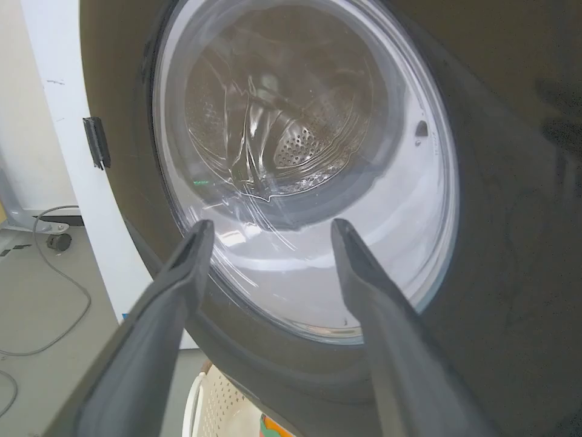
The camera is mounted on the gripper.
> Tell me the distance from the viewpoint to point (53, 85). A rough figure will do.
About 33 centimetres
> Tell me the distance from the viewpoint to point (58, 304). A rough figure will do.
About 71 centimetres
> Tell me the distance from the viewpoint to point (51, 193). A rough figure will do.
About 93 centimetres
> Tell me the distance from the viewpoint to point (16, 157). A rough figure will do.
About 85 centimetres
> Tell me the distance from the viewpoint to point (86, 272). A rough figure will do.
About 82 centimetres
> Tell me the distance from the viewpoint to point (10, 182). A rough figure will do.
About 88 centimetres
